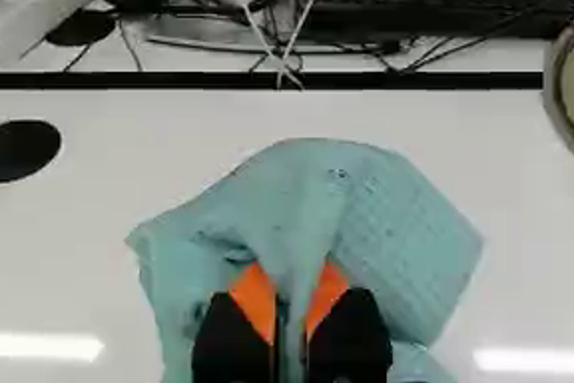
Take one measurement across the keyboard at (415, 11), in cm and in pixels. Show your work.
Actual size ≈ 30.6 cm
Opposite edges: (314, 7), (573, 19)
Apparent size = √((573 − 314)² + (19 − 7)²) = 259 px
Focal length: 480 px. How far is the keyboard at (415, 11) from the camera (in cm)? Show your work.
Depth = focal length × actual size / apparent size = 480 × 30.6 / 259 = 56.7 cm
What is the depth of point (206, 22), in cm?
58.6
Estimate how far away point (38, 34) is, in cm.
56.7
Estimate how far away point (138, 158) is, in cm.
45.2
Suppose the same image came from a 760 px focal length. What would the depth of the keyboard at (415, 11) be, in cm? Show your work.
Depth = focal length × actual size / apparent size = 760 × 30.6 / 259 = 89.8 cm
